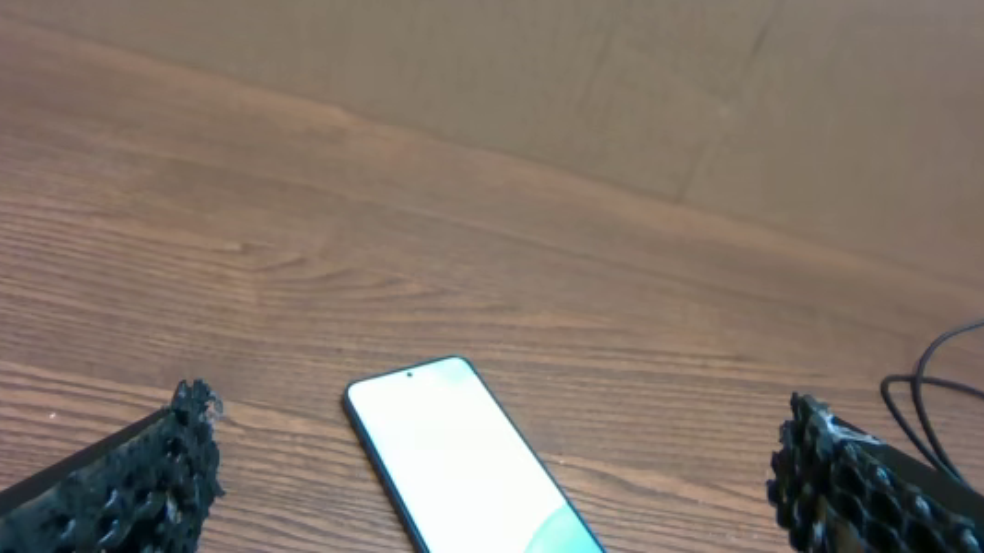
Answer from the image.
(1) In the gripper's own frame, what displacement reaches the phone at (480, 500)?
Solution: Left: 1.1 cm, down: 16.2 cm, forward: 11.8 cm
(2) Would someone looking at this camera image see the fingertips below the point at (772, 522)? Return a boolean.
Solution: False
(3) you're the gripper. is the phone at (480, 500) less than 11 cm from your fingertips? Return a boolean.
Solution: False
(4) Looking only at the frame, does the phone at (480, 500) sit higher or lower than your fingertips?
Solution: Lower
